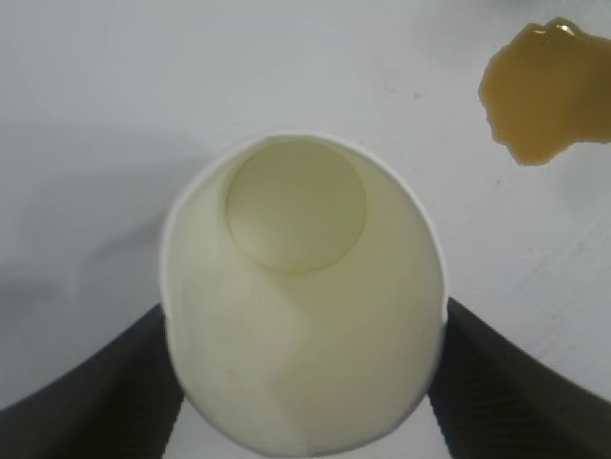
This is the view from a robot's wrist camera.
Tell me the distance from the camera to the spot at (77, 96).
0.26 meters
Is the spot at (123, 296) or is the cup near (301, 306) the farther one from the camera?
the spot at (123, 296)
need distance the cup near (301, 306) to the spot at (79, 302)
0.17 meters
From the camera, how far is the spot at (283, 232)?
0.18 meters
